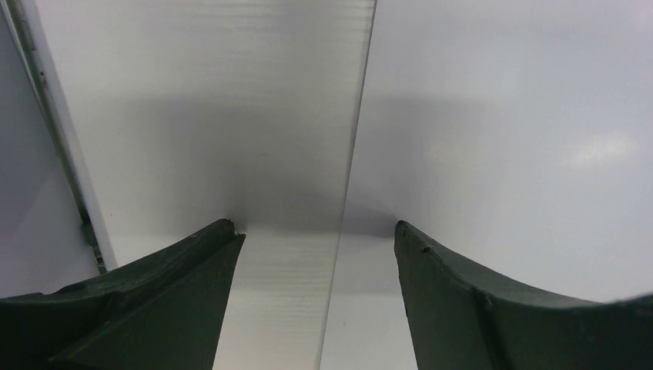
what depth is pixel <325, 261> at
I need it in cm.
16.4 cm.
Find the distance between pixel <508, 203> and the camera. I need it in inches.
Around 5.8 in.
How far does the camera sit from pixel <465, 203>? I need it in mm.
Somewhere near 148 mm.
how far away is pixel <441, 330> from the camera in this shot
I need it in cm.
I'd say 8.7 cm.
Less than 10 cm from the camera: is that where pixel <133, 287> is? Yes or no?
yes
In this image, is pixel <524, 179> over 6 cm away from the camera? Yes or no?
yes
